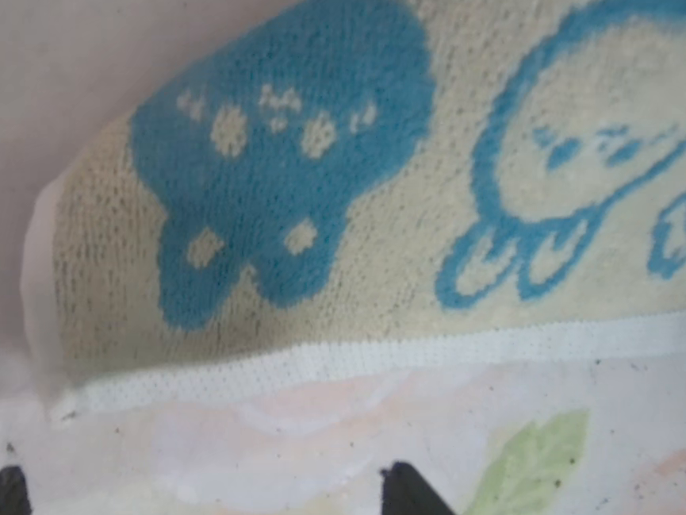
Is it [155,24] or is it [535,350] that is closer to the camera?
[155,24]

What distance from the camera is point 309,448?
14.2 centimetres

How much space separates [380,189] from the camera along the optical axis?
0.318ft

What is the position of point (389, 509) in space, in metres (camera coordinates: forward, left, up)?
(0.105, -0.007, -0.041)

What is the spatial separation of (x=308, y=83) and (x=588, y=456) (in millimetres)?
152

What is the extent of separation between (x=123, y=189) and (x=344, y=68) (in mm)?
39

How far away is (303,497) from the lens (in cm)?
14.5

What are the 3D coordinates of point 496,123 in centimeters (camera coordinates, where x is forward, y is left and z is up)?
(10.0, -2.5, 2.2)

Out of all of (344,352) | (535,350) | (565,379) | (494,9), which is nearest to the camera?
(494,9)

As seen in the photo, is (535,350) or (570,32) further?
(535,350)

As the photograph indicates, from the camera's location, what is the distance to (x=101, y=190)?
0.260 ft

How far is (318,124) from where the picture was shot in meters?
0.085

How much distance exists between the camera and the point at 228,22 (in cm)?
10.3

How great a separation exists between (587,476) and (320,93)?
0.508 ft

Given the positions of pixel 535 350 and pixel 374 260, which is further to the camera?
pixel 535 350

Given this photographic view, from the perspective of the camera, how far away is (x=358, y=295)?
10.8cm

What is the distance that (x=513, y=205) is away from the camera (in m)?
0.112

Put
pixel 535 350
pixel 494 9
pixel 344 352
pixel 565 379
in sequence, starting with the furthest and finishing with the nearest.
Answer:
pixel 565 379, pixel 535 350, pixel 344 352, pixel 494 9

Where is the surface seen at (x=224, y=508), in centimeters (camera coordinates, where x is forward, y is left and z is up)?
(13.4, 3.0, -5.7)

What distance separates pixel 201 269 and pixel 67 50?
0.156ft

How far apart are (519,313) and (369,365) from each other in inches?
1.45

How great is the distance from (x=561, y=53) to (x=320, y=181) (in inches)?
1.75

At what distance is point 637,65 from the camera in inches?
4.12
